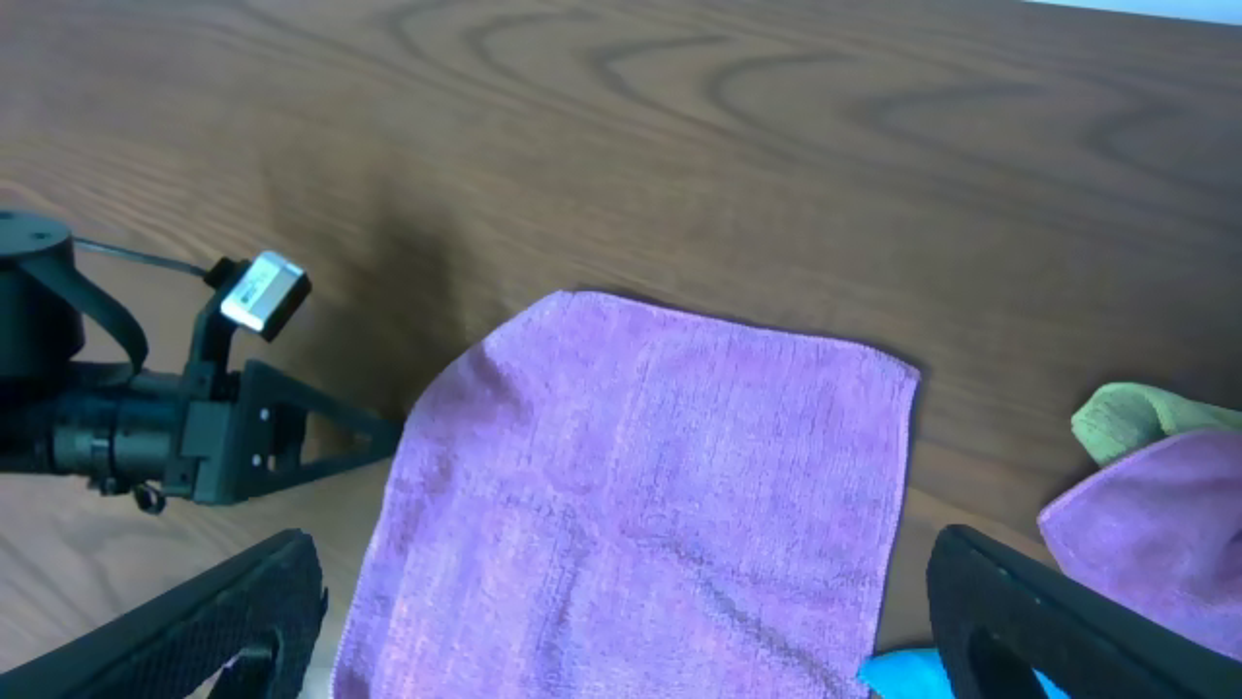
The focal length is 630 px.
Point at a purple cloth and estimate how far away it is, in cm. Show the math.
Location: (631, 542)
Endpoints: (390, 481), (883, 571)
Size in the image = sqrt((883 - 390)^2 + (571 - 481)^2) = 501 px
Physical size: about 29.9 cm
Distance = focal length * physical size / size in the image = 630 * 29.9 / 501 = 37.6 cm
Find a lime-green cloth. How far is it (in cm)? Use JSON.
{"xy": [1132, 414], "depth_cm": 31.5}
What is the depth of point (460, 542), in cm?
38.8
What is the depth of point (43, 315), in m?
0.282
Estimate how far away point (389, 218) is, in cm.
47.4
